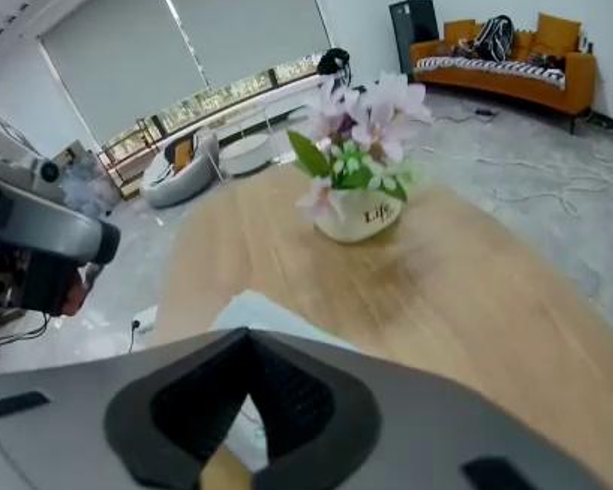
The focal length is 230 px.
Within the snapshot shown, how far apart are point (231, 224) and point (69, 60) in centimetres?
375.4

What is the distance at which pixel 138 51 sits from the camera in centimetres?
172.6

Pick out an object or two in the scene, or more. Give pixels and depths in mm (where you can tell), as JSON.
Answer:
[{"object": "orange sofa", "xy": [507, 65]}, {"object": "pack", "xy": [270, 324]}, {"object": "pot", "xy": [363, 209], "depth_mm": 289}]

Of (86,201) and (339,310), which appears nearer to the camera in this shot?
(339,310)

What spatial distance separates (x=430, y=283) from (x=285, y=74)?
11.365ft

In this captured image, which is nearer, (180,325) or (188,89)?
(180,325)

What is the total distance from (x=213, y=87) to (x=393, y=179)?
3.266 metres

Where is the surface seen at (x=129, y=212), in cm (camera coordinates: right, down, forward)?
(-195.1, -34.2, 201.5)

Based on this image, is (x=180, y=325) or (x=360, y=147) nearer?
(x=360, y=147)

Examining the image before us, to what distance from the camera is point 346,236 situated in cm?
31.3

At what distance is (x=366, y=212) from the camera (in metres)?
0.293

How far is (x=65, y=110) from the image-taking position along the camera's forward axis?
5.313 ft

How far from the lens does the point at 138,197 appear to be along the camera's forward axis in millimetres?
2296

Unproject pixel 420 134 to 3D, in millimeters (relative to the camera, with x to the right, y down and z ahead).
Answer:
(885, -798, 1557)

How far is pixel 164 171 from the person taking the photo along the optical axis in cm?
192.7

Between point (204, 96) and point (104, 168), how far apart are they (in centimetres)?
176.2

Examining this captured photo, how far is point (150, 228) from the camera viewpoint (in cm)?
160.3

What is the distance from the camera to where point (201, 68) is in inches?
86.68
